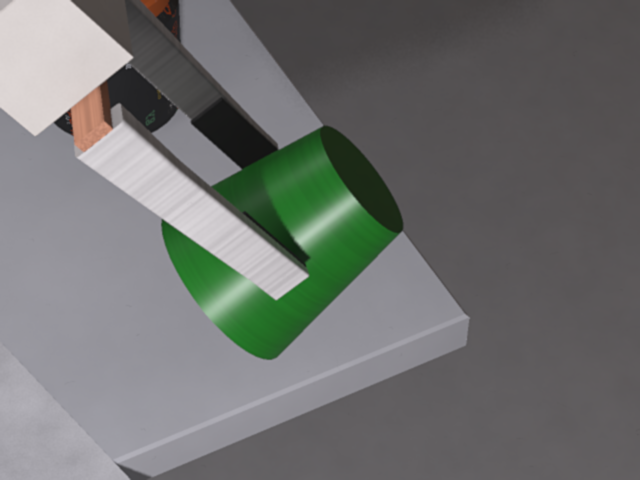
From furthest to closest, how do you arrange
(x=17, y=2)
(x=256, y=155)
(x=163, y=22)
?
(x=163, y=22), (x=256, y=155), (x=17, y=2)

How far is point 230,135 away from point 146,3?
297 mm

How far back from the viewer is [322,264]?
32.80 inches

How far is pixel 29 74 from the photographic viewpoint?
74.7 centimetres

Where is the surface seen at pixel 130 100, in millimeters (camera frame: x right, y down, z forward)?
(-113, -83, 1191)

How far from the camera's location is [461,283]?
93.01 inches

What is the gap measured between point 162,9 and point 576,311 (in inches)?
49.44

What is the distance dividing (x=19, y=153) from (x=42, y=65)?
1.563 feet

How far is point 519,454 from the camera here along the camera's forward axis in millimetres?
2200

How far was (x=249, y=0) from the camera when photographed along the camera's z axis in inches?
105.78

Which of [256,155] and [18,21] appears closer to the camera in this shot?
[18,21]

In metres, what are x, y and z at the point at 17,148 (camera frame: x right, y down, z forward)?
(-0.185, -0.056, 1.217)

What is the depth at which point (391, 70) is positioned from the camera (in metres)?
2.602

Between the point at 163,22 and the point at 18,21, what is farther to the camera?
the point at 163,22

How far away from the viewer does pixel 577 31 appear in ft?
8.727

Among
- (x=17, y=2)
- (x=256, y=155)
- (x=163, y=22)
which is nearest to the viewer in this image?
(x=17, y=2)

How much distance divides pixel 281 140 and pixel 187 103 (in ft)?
1.185

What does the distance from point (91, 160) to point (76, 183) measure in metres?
0.455

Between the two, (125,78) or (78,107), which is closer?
(78,107)

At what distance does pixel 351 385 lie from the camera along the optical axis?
1.128 metres

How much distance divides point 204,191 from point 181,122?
1.538 feet

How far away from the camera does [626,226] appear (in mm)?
2429

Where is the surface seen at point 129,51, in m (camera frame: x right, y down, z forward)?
(-0.072, -0.071, 0.750)
